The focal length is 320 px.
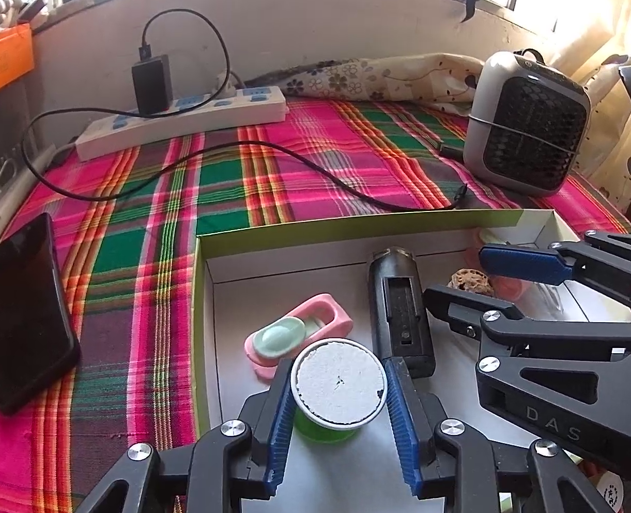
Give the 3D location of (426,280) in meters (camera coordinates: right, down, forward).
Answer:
(0.064, 0.013, 0.177)

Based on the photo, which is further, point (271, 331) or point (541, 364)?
point (271, 331)

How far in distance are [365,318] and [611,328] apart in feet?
0.375

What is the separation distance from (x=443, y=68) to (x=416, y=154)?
196mm

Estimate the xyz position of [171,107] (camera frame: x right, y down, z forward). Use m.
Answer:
(-0.172, -0.179, 0.323)

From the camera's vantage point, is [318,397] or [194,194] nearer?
[318,397]

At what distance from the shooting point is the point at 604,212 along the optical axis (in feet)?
0.934

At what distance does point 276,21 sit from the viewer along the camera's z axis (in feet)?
1.175

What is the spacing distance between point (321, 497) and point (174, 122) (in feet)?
1.159

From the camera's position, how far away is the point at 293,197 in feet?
0.749

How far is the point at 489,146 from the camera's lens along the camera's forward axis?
244 millimetres

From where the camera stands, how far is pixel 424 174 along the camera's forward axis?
10.73 inches

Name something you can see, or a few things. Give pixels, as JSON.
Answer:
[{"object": "green-edged box", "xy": [201, 307]}]

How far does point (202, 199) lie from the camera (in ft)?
0.746

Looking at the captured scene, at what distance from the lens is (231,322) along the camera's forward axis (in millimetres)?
152

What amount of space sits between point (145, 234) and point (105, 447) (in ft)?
0.462

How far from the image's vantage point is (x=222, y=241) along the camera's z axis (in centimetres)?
15.2

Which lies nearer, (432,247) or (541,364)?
(541,364)
